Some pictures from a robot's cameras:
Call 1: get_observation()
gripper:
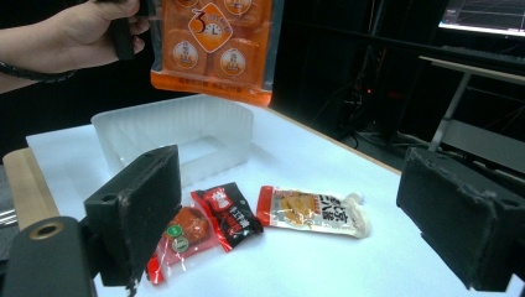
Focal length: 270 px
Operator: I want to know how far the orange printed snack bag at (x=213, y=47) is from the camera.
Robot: About 37.2 centimetres.
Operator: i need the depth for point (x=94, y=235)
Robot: Close to 6.4 centimetres.
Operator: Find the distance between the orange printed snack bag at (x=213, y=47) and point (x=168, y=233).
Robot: Just about 25.0 centimetres.
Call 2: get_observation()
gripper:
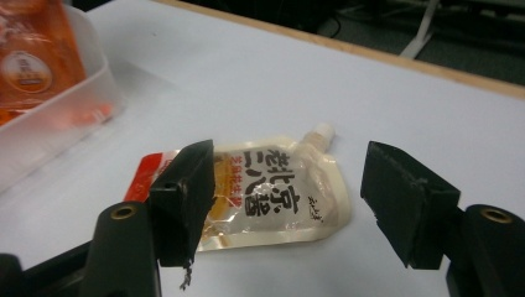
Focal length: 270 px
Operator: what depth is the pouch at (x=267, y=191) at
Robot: Looks like 18.1 centimetres.
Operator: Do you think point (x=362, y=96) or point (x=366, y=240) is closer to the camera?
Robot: Point (x=366, y=240) sits closer.
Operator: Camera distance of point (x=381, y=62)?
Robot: 30.0 centimetres.
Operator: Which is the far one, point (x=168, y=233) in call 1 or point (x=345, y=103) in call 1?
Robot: Looks like point (x=345, y=103) in call 1.
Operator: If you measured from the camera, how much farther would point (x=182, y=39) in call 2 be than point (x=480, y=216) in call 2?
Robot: Depth difference is 31.9 centimetres.
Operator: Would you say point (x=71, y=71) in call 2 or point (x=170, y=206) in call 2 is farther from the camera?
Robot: Point (x=71, y=71) in call 2, it's more distant.
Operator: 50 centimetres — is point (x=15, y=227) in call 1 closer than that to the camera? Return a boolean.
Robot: False
